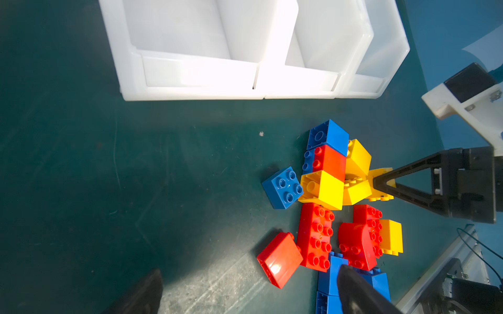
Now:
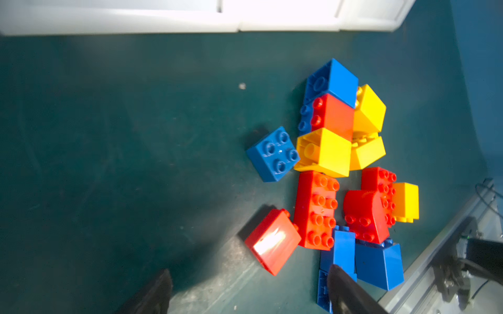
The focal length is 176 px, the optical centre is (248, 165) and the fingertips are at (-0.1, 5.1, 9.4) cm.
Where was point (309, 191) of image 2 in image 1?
[310, 220]
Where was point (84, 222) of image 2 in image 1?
[143, 228]
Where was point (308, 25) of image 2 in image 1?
[312, 96]
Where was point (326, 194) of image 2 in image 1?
[324, 223]
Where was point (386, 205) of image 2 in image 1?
[374, 238]
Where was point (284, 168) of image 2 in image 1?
[291, 199]
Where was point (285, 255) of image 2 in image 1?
[289, 272]
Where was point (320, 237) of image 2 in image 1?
[318, 258]
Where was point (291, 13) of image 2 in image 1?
[300, 90]
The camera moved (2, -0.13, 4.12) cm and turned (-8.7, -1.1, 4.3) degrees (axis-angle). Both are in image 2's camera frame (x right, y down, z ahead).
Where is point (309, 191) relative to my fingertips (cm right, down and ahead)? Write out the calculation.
Same point in image 1: (310, 220)
Lens distortion: small
Corrected for the turn = (310, 220) rotated by (8.7, 1.1, -4.3) degrees = (315, 187)
Disparity in x = 315 - 309 = 6 px, too small to triangulate
Depth ~ 15.9 cm
Right of the camera = (x - centre x) * depth / focal length = (309 - 248) * 15.9 / 176 = 5.5 cm
Down from the camera = (y - centre y) * depth / focal length = (191 - 165) * 15.9 / 176 = 2.3 cm
From the fingertips = (right, down, depth) - fingertips = (5.5, 2.3, 15.9) - (-0.1, 5.1, 9.4) = (5.6, -2.8, 6.5) cm
Would the fingertips close on that exact spot? no
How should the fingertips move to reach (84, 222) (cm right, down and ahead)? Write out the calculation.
Same point in image 1: (143, 228)
Lens distortion: small
Corrected for the turn = (143, 228) rotated by (8.7, 1.1, -4.3) degrees = (156, 206)
Disparity in x = 156 - 84 = 72 px
Pixels from centre = 156 - 248 = -92 px
Depth = (focal length * move right - pixels from centre * move ahead) / disparity = (176 * 2 - (-92) * 4.12) / 72 = (352 - (-379.04)) / 72 = 731.04 / 72 = 10.2 cm
Right of the camera ~ -9.5 cm
Down from the camera ~ 3.0 cm
From the fingertips = (right, down, depth) - fingertips = (-9.5, 3.0, 10.2) - (-0.1, 5.1, 9.4) = (-9.4, -2.1, 0.8) cm
Would the fingertips close on that exact spot? no
